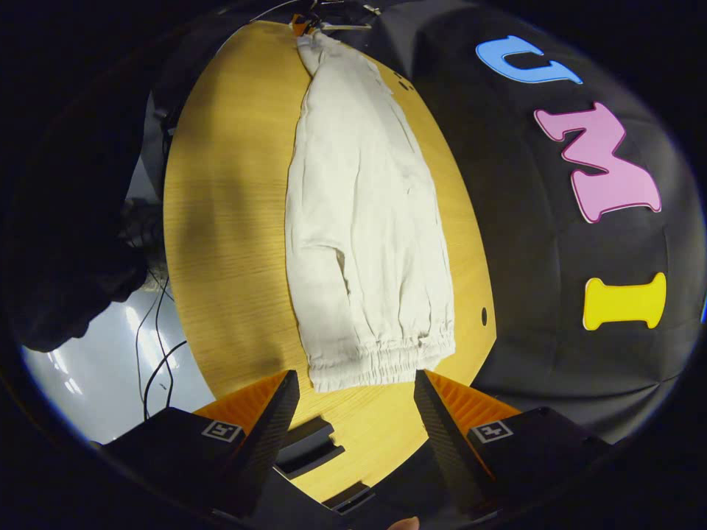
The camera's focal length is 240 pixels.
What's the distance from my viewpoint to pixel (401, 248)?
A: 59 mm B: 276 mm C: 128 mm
B: 276 mm
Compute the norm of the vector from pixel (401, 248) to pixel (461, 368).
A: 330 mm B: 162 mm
A: 330 mm
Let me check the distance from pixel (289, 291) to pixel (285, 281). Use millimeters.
10 mm.
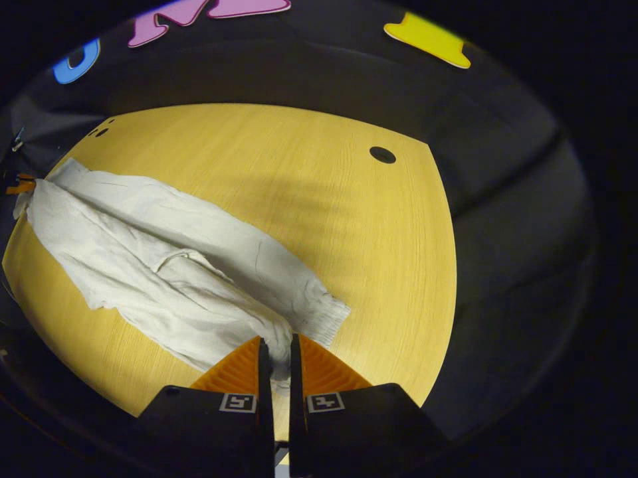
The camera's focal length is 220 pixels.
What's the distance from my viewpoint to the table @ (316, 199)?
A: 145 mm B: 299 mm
B: 299 mm
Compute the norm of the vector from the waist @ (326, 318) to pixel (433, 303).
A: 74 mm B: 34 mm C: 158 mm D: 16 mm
C: 158 mm
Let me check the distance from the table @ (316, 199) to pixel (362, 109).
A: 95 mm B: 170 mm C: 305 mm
C: 305 mm
